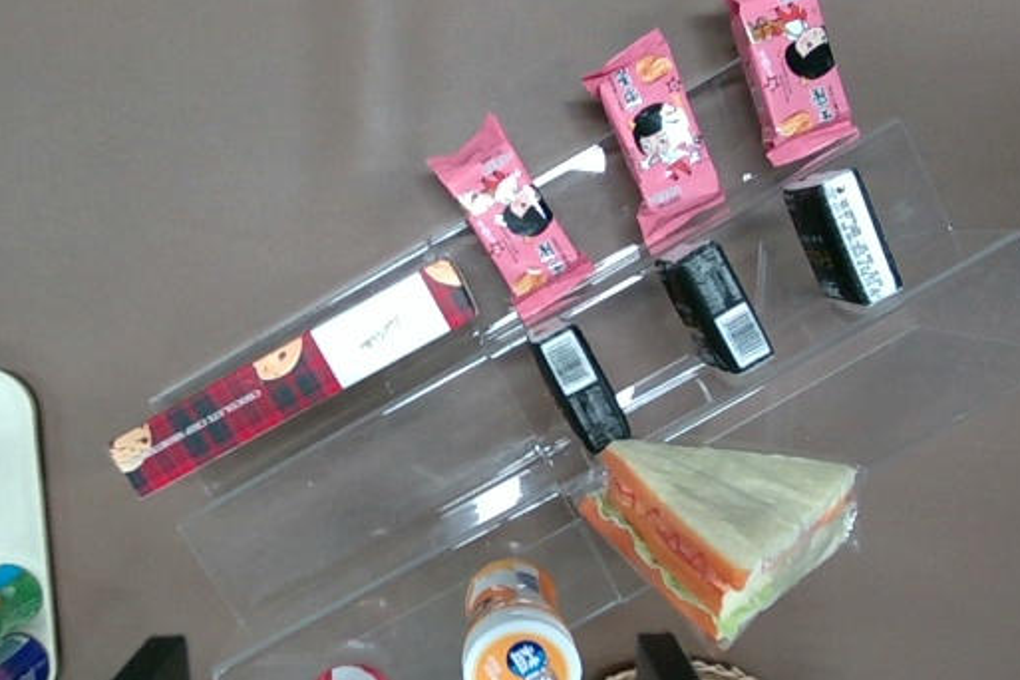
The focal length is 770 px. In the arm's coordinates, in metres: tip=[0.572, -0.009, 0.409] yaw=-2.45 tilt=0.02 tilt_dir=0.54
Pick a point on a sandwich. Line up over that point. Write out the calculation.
Sandwich: pixel (718, 525)
Going straight down, the gripper lands at: (466, 380)
Gap right in the picture ≈ 0.118 m
Gap up in the picture ≈ -0.038 m
Picture right, in the arm's axes = (cos(yaw), sin(yaw)) = (cos(-2.45), sin(-2.45)) = (-0.770, -0.638)
Picture up, in the arm's axes = (-sin(yaw), cos(yaw)) = (0.638, -0.770)
Move = gap right × picture right + gap up × picture up = 0.118 × (-0.770, -0.638) + (-0.038) × (0.638, -0.770) = (-0.115, -0.046) m
Target = tip + move = (0.572, -0.009) + (-0.115, -0.046) = (0.457, -0.055) m
Distance to move = √((-0.115)² + (-0.046)²) = 0.124 m
Already lined up (within 0.02 m)? 0.124 ≥ 0.02, so no
